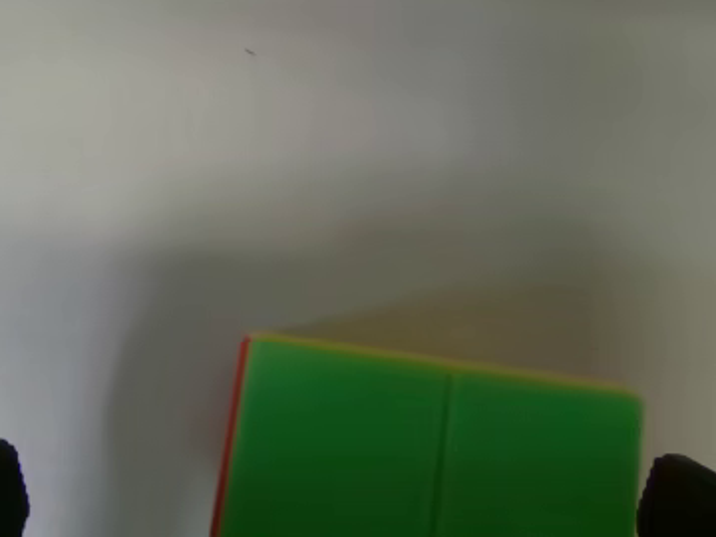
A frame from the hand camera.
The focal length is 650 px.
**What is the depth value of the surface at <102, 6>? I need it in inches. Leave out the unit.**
5.2

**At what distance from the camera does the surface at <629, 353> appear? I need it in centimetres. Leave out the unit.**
13.8

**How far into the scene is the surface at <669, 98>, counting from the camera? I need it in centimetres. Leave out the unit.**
14.6

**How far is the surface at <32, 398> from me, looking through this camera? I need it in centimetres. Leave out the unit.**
12.1

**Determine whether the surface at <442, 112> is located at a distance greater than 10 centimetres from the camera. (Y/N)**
Y

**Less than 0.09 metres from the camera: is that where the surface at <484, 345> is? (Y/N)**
N

